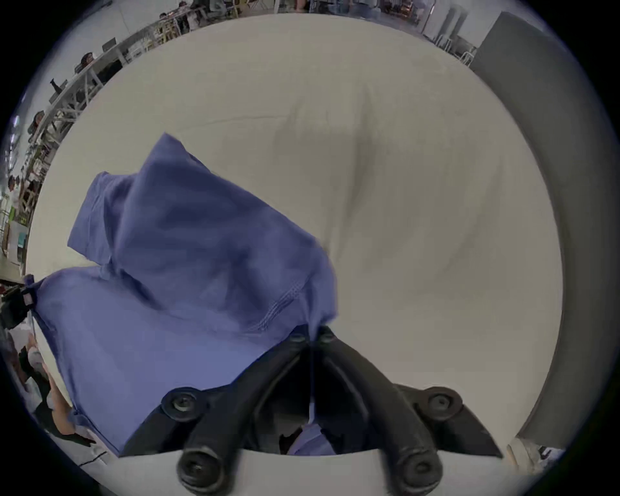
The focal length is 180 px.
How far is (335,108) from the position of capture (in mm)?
135

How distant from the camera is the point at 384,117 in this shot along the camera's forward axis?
0.13m

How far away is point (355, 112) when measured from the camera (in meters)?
0.13

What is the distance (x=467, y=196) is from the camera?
11.2 centimetres

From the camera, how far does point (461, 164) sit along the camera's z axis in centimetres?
11.8

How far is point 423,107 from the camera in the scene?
0.13 meters

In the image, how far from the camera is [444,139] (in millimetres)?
123

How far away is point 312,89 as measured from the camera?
0.14 meters

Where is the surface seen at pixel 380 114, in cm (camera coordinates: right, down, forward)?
(6.4, -12.1, 12.9)

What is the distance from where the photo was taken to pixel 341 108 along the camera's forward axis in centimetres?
13.4

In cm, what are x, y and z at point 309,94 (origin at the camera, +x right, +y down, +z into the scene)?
(0.0, -15.0, 13.9)
